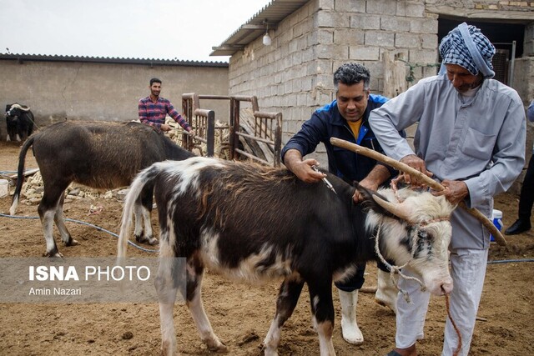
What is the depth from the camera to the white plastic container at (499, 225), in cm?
518.0
